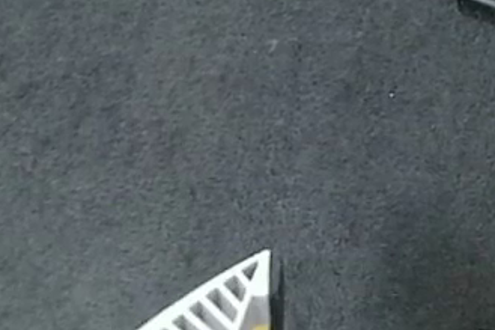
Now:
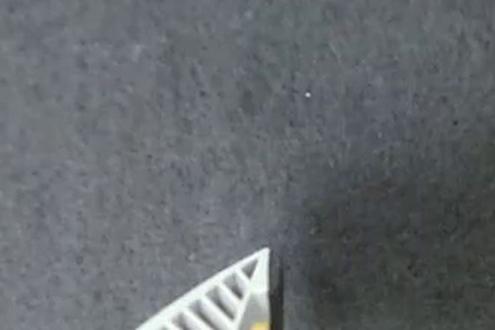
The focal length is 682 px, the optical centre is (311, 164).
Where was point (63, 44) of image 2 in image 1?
[221, 33]
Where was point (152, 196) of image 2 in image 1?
[261, 151]
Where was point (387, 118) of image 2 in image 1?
[448, 119]
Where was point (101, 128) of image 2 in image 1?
[234, 96]
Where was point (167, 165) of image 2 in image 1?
[277, 129]
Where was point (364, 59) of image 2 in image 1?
[437, 75]
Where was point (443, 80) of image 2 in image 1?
[493, 98]
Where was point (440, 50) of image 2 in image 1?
[493, 77]
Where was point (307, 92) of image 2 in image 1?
[392, 92]
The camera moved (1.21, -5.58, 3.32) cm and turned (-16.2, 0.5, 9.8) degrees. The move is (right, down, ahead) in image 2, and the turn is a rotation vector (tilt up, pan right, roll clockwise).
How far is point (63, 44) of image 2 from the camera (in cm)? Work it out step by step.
Same point in image 1: (221, 33)
Lens distortion: small
With the camera's turn undone = (221, 33) rotated by (16.2, -0.5, -9.8) degrees = (165, -163)
Disparity in y = -163 - 44 = -207 px
Pixels from centre = -163 - 164 = -327 px
Depth = (focal length × move down - pixels from centre × move ahead) / disparity = (682 × (-5.58) - (-327) × 3.32) / (-207) = (-3805.56 - (-1085.64)) / (-207) = -2719.92 / (-207) = 13.1 cm
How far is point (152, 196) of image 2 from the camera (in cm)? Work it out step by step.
Same point in image 1: (261, 151)
Lens distortion: small
With the camera's turn undone = (261, 151) rotated by (16.2, -0.5, -9.8) degrees = (234, -38)
Disparity in y = -38 - 196 = -234 px
Pixels from centre = -38 - 164 = -202 px
Depth = (focal length × move down - pixels from centre × move ahead) / disparity = (682 × (-5.58) - (-202) × 3.32) / (-234) = (-3805.56 - (-670.64)) / (-234) = -3134.92 / (-234) = 13.4 cm
